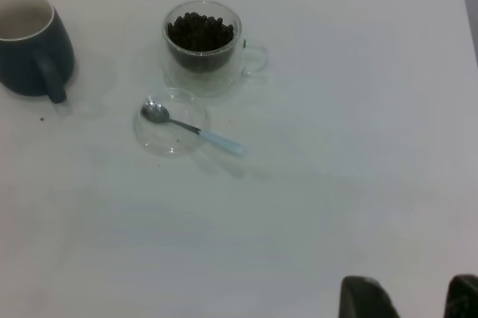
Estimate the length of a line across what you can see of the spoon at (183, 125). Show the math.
Physical size ≈ 12.9 cm
Edges: (142, 107), (244, 152)
Apparent size = sqrt((244 - 142)^2 + (152 - 107)^2) = 111 px
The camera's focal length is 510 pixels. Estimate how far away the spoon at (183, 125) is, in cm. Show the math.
Distance from the camera = focal length * physical size / apparent size = 510 * 12.9 / 111 = 59.3 cm
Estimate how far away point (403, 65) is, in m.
0.630
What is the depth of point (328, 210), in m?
0.523
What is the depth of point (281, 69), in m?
0.624
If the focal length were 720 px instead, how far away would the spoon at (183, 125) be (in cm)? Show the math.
Distance from the camera = focal length * physical size / apparent size = 720 * 12.9 / 111 = 83.7 cm
